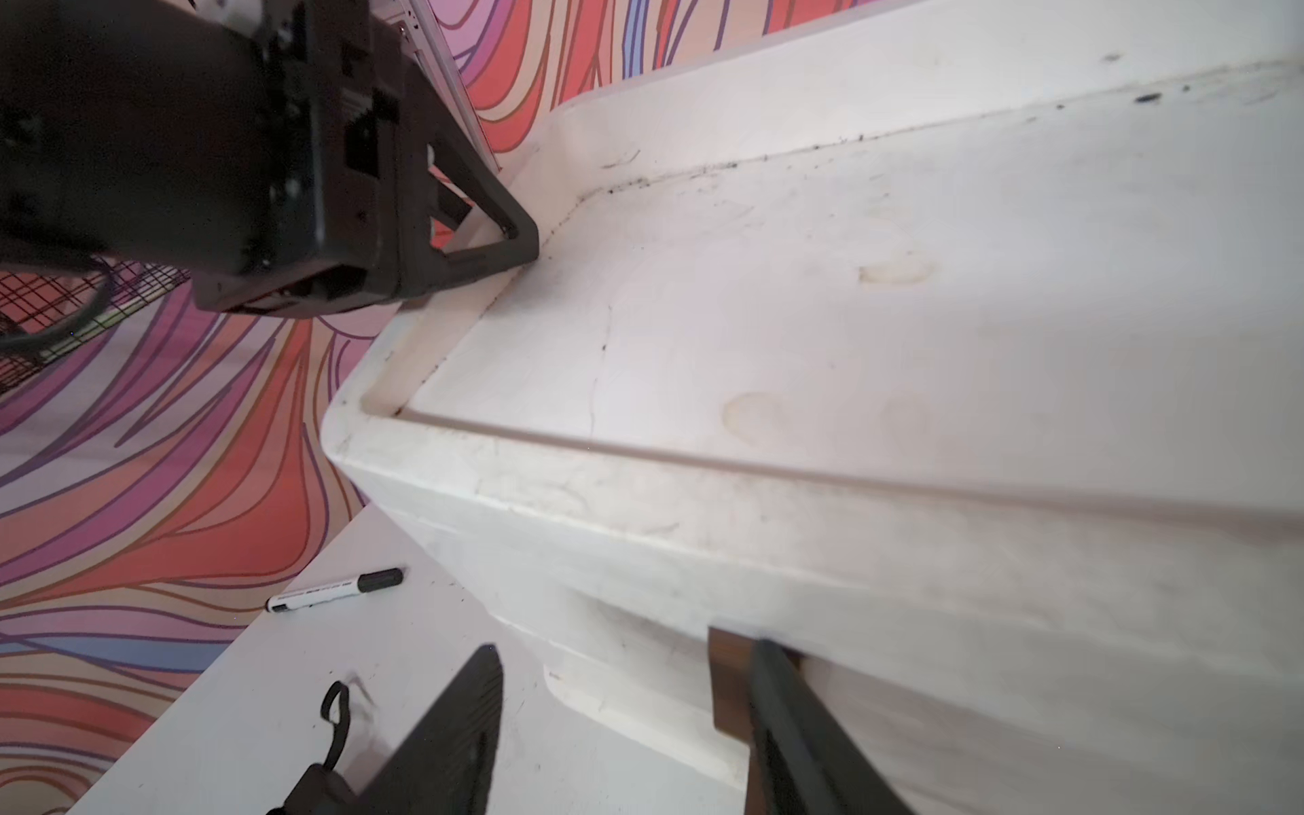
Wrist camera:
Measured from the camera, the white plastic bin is 9.6 centimeters away.
